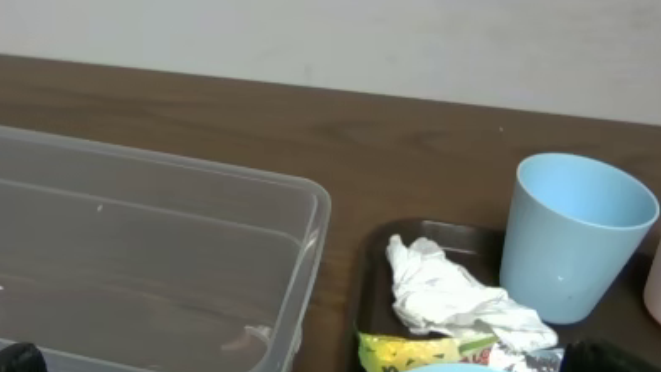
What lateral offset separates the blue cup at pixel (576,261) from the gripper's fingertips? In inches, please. right 5.7
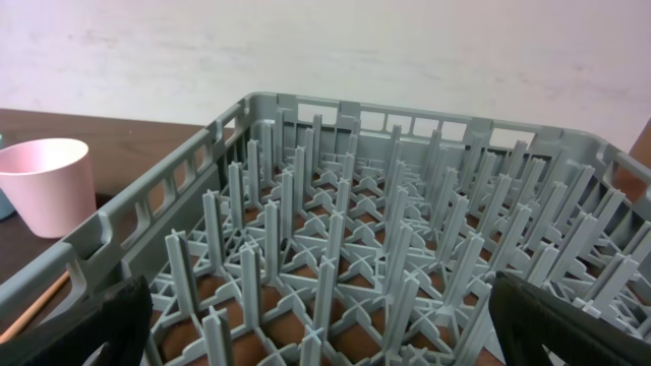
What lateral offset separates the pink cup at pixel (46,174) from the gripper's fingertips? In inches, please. left 9.8
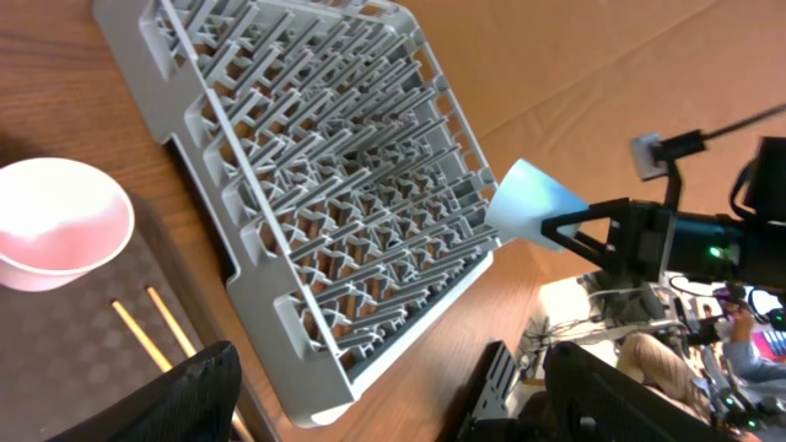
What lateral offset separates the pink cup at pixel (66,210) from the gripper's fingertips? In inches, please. left 8.9
